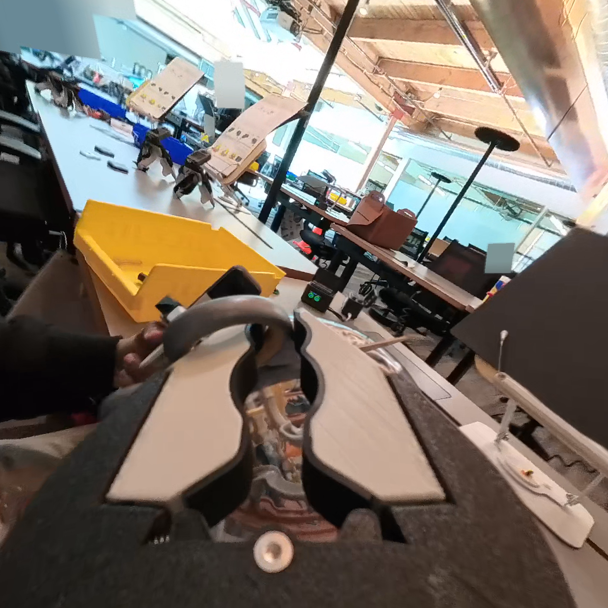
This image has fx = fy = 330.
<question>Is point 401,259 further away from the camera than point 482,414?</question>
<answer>Yes.</answer>
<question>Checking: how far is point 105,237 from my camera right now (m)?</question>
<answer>Somewhere near 0.569 meters.</answer>
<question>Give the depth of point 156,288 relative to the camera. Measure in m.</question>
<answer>The camera is 0.455 meters from point 156,288.</answer>
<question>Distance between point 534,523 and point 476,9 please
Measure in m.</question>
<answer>Around 3.817 meters.</answer>
